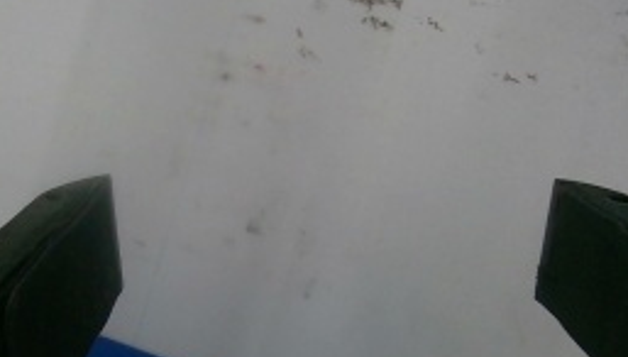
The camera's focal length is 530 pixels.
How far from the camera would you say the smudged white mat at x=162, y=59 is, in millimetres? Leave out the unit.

253

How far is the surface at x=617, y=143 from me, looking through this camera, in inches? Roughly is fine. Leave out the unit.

10

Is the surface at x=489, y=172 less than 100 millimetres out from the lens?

no

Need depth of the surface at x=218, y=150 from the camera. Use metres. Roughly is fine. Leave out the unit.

0.26

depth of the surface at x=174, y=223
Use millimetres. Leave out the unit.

258

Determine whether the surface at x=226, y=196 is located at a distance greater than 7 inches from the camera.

yes

